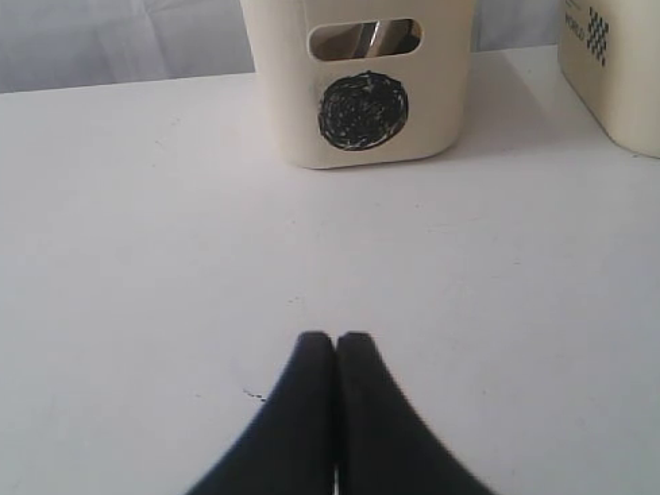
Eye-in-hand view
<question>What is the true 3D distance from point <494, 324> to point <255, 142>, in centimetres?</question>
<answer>The distance is about 31.5 centimetres.</answer>
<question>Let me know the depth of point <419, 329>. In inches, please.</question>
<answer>The camera is 15.9 inches from point <419, 329>.</answer>
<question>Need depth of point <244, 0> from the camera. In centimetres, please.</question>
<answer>51.0 centimetres.</answer>
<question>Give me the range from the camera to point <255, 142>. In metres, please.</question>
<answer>I'd say 0.626 metres.</answer>
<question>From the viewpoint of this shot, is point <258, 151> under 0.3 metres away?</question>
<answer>No.</answer>
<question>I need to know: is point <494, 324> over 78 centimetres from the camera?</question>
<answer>No.</answer>
